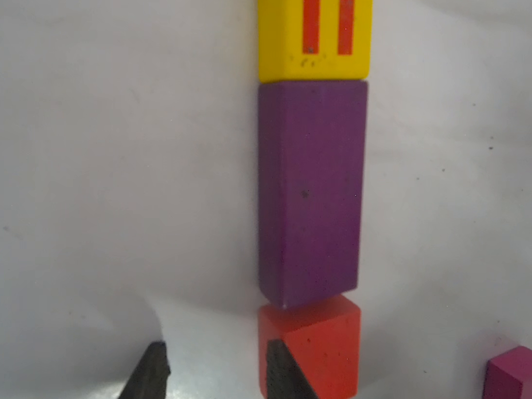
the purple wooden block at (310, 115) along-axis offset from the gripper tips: 2.0 centimetres.
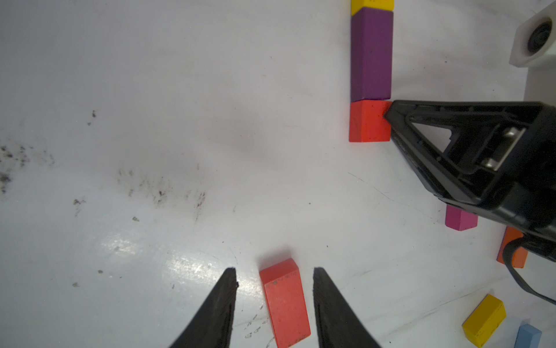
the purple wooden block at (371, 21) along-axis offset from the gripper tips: 10.8 centimetres.
